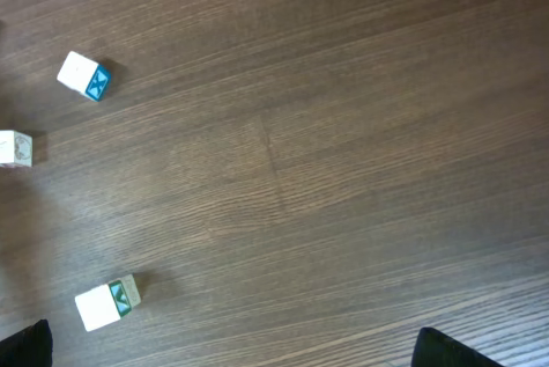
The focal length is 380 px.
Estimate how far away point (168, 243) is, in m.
0.36
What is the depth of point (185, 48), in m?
0.37
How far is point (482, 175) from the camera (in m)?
0.34
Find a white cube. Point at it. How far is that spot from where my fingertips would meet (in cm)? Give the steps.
Where the fingertips would meet: at (231, 345), depth ≈ 9.5 cm
White cube: at (8, 145), depth ≈ 34.6 cm
Forward = object depth − fingertip depth = 34.6 − 9.5 = 25.1 cm
Right of the fingertips ≈ -20.7 cm
Down from the fingertips ≈ -9.3 cm
Total distance = √(forward² + right² + down²) = √(25.1² + (-20.7)² + (-9.3)²) = 33.8 cm
